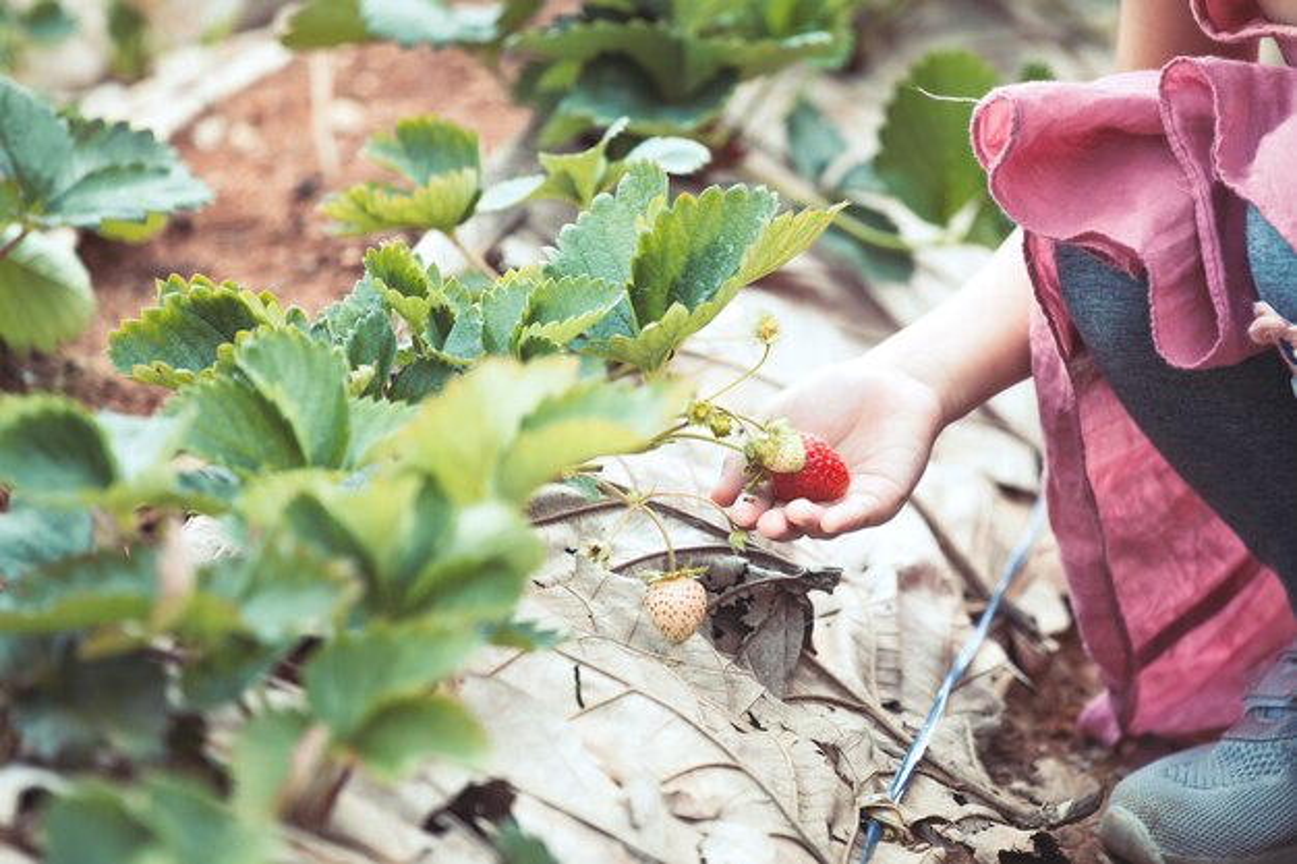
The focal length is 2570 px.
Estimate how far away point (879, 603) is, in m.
1.356
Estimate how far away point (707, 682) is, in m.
1.143
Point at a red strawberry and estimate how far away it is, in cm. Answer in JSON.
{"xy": [813, 475], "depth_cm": 115.4}
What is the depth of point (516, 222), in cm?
155.0
